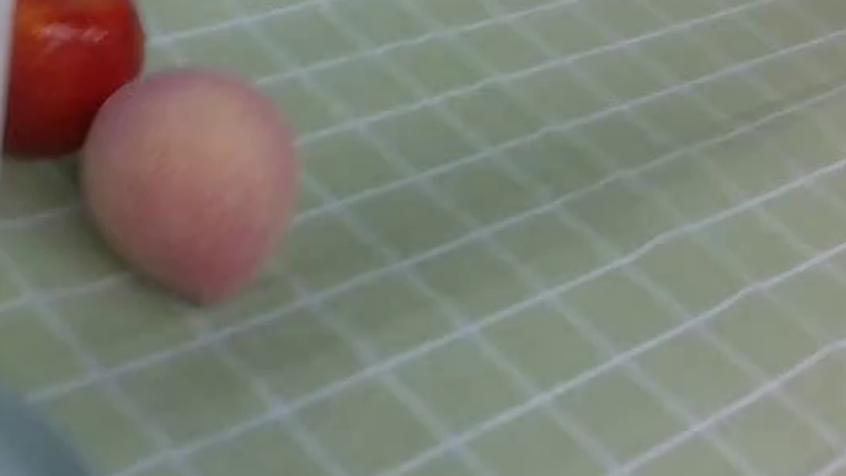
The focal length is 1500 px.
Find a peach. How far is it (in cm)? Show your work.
Position in the image: (186, 159)
Opposite edges: (97, 119), (286, 233)
Size in the image = sqrt((286 - 97)**2 + (233 - 119)**2) = 221 px
Physical size ~ 7.5 cm
Distance from the camera = focal length * physical size / size in the image = 1500 * 7.5 / 221 = 50.9 cm
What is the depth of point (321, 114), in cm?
65.5
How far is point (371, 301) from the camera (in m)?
0.568
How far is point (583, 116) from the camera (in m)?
0.713
